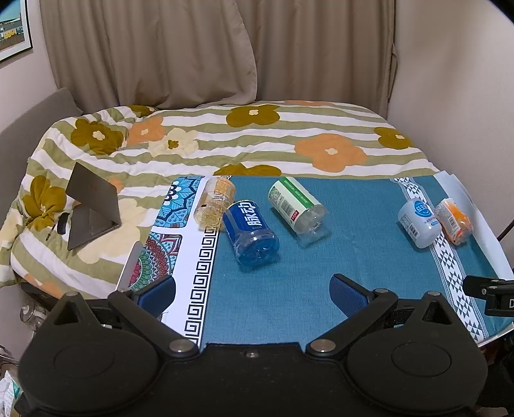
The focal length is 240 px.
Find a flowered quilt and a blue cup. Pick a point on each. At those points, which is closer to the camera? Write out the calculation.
Flowered quilt: pixel (257, 137), depth ≈ 97.9 cm
Blue cup: pixel (249, 234), depth ≈ 32.8 cm
Depths: 32.8 < 97.9
Closer to the camera: blue cup
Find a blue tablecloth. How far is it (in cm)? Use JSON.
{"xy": [353, 231], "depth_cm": 39.6}
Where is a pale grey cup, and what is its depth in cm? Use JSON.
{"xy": [417, 221], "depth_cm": 33.7}
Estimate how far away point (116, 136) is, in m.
1.093
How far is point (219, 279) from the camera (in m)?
0.349
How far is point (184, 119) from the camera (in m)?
1.128
